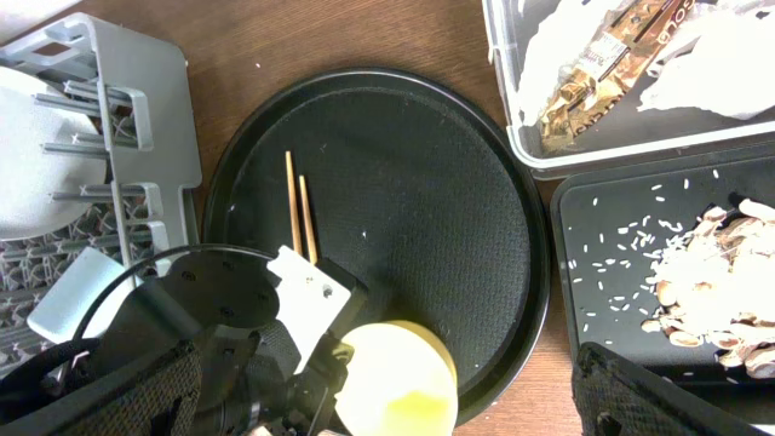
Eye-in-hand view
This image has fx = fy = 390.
Q1. Relative to the gripper, how far over to the left or right is the yellow bowl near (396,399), in mm? A rough figure will do.
A1. right by 10 millimetres

Q2. What is the forward (approach-axis) distance from the jaw tips to the yellow bowl?
a. 194 millimetres b. 419 millimetres c. 90 millimetres d. 42 millimetres
A2. a

